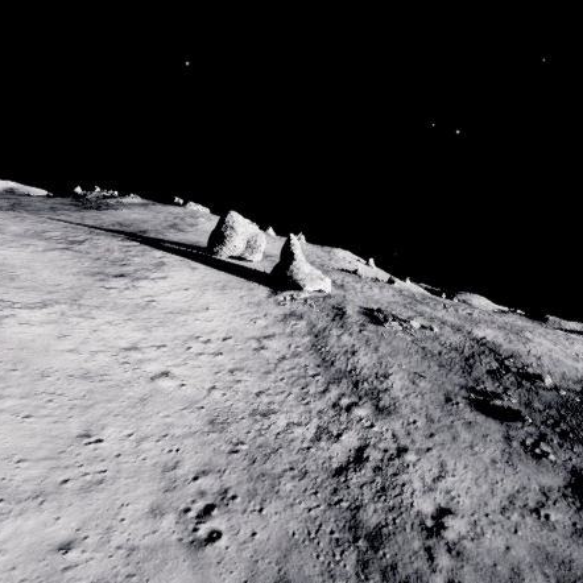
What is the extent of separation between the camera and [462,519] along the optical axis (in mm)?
18566

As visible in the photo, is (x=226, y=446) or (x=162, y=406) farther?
(x=162, y=406)

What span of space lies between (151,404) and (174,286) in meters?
19.0

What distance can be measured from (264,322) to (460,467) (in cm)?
1884

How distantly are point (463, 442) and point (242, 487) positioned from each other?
1490 centimetres

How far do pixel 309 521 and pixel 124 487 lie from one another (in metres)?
6.72

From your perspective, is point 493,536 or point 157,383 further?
point 157,383

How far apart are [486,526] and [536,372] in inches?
931

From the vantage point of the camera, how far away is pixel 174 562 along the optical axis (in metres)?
12.0

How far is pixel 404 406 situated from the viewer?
2851cm

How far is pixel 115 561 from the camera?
36.9 ft

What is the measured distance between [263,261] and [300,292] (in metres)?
17.0

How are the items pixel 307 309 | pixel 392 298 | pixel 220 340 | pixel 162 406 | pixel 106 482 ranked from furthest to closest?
pixel 392 298, pixel 307 309, pixel 220 340, pixel 162 406, pixel 106 482

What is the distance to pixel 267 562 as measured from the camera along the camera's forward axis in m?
13.1

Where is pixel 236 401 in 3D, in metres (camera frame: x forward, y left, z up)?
(23.68, 3.13, -6.15)

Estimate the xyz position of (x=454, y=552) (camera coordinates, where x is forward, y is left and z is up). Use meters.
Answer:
(16.37, -5.95, -9.61)

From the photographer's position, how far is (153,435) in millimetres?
18019

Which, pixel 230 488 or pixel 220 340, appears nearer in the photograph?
pixel 230 488

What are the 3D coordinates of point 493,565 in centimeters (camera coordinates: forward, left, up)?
(1609, -723, -986)

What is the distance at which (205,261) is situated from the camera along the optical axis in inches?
1967

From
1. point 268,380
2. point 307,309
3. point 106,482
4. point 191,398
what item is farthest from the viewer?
point 307,309

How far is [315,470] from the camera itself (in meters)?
19.4

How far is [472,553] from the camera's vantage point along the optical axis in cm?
1651
